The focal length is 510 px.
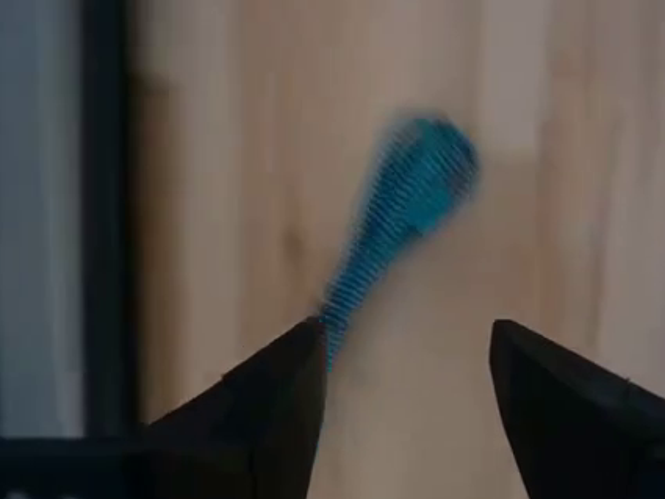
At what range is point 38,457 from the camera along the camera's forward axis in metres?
0.037

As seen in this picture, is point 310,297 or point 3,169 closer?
point 310,297

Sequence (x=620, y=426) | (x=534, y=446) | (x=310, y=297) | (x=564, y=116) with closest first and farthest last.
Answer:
(x=620, y=426) → (x=534, y=446) → (x=564, y=116) → (x=310, y=297)

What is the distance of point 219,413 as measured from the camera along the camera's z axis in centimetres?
6.5

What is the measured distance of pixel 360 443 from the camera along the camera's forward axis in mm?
196

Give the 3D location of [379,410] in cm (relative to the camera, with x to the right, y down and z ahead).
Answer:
(1.8, 6.2, 19.3)

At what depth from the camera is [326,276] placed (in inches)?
7.68

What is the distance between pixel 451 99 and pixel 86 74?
136 mm

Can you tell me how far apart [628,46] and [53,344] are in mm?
258

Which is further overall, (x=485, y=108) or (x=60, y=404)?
(x=60, y=404)

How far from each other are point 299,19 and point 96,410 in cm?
17.1

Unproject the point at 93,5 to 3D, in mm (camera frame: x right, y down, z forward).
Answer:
(-88, -91, 196)

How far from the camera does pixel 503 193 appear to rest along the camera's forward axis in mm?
176

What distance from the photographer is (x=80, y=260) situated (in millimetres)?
203

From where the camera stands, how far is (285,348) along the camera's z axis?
0.088m

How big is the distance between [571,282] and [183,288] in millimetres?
150

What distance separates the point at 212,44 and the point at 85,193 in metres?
0.075

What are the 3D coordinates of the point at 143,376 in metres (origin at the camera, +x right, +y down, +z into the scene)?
(-0.079, 0.053, 0.219)

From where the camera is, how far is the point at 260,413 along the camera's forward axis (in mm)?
65

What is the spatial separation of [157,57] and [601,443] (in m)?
0.206

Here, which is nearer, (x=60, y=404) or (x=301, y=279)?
(x=301, y=279)

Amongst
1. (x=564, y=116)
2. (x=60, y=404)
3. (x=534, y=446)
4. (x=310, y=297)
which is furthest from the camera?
(x=60, y=404)

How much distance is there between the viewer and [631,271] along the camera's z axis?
0.544 feet
